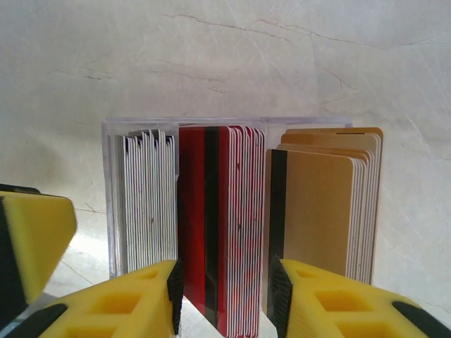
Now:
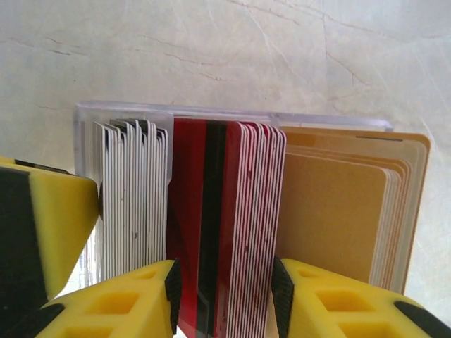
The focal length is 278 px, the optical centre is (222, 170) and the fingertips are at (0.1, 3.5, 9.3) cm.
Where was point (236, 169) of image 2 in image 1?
[227, 165]
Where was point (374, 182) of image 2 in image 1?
[344, 170]
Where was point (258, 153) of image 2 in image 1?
[243, 150]
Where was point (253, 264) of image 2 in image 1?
[246, 243]
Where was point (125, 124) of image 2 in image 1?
[141, 133]
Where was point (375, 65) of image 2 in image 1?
[360, 71]
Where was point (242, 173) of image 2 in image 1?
[232, 168]
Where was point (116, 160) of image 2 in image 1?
[135, 164]
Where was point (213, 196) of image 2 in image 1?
[211, 189]
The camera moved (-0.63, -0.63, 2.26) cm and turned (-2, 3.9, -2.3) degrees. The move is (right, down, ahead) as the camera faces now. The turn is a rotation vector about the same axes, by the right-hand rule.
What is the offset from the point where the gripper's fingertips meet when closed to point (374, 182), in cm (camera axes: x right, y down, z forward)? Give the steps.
Match in image 1: (344, 170)
Lens distortion: small
Without the rotation = (344, 170) rotated by (2, -3.9, 2.3) degrees = (322, 165)
Parallax in x = 322 - 374 = -52 px
Pixels from centre = 322 - 222 = 100 px
Depth = (focal length × move right - pixels from centre × move ahead) / parallax = (278 × (-0.63) - 100 × 2.26) / (-52) = (-175.14 - 226) / (-52) = -401.14 / (-52) = 7.7 cm
Right of the camera = (x - centre x) × depth / focal length = (374 - 222) × 7.7 / 278 = 4.2 cm
Down from the camera = (y - centre y) × depth / focal length = (182 - 170) × 7.7 / 278 = 0.3 cm
Offset = (right, down, depth) - fingertips = (4.2, 0.3, 7.7) - (0.1, 3.5, 9.3) = (4.1, -3.2, -1.6) cm
Between the fingers? no
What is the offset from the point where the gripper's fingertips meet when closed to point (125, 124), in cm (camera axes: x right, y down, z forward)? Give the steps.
Match in image 1: (141, 133)
Lens distortion: small
Without the rotation = (141, 133) rotated by (2, -3.9, 2.3) degrees = (121, 118)
Parallax in y = 118 - 124 = -6 px, too small to triangulate
Estimated depth ≈ 8.7 cm
Right of the camera = (x - centre x) × depth / focal length = (125 - 222) × 8.7 / 278 = -3.0 cm
Down from the camera = (y - centre y) × depth / focal length = (124 - 170) × 8.7 / 278 = -1.4 cm
Offset = (right, down, depth) - fingertips = (-3.0, -1.4, 8.7) - (0.1, 3.5, 9.3) = (-3.1, -4.9, -0.6) cm
Between the fingers? no
